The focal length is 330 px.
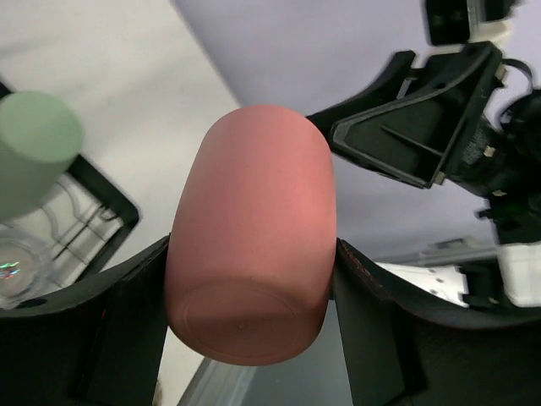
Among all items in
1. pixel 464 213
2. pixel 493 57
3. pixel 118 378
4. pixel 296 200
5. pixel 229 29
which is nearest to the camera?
pixel 118 378

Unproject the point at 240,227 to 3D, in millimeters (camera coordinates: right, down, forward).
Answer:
(-9, 7, 105)

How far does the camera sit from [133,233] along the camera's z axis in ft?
1.50

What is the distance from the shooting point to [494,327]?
0.139 feet

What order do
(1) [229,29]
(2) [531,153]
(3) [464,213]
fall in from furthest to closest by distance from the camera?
(3) [464,213], (1) [229,29], (2) [531,153]

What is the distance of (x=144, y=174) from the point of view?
0.50 meters

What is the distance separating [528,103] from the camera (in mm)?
256

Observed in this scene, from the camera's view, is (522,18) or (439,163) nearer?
(439,163)

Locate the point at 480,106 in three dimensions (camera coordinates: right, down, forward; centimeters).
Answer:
(14.4, -6.7, 22.3)

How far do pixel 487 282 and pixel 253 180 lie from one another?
51.0 cm

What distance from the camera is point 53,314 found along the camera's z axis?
0.211 feet

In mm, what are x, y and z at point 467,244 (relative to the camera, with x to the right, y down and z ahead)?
(466, 91, 770)

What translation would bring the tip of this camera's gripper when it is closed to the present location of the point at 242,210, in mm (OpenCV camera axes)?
(-3, -16, -41)

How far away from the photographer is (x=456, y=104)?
22.1 cm

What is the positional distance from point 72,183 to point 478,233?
81.0 centimetres

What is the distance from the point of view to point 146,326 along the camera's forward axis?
0.357ft

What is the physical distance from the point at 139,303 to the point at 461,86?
0.23m

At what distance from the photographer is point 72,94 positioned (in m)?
0.44

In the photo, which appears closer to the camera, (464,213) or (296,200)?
(296,200)

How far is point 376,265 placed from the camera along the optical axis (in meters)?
0.11

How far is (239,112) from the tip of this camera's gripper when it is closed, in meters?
0.07

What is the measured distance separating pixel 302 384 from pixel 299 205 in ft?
2.09

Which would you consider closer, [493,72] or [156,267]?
[156,267]

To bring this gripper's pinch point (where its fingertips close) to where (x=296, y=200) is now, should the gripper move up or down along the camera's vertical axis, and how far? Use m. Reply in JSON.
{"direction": "up", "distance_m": 0.019}

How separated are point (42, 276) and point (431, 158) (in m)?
0.32

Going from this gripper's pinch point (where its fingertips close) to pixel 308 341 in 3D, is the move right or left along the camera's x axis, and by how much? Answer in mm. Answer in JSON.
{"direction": "right", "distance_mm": 19}

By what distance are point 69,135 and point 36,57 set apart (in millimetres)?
235
